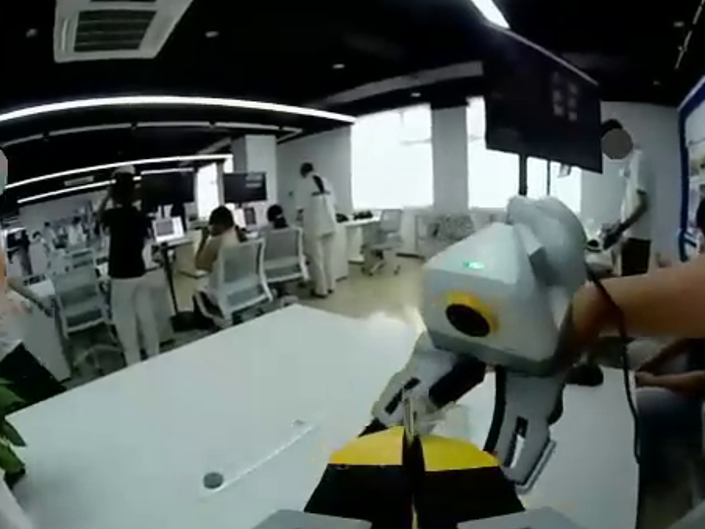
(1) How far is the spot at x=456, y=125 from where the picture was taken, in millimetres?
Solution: About 4772mm.
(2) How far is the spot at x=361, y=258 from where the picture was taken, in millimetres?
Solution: About 5246mm.
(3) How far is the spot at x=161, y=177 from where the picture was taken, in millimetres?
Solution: About 2845mm.
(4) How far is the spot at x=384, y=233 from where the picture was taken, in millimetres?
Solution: About 5054mm.
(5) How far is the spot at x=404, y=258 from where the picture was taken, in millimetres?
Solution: About 5474mm.
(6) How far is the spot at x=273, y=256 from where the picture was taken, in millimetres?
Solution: About 3196mm.
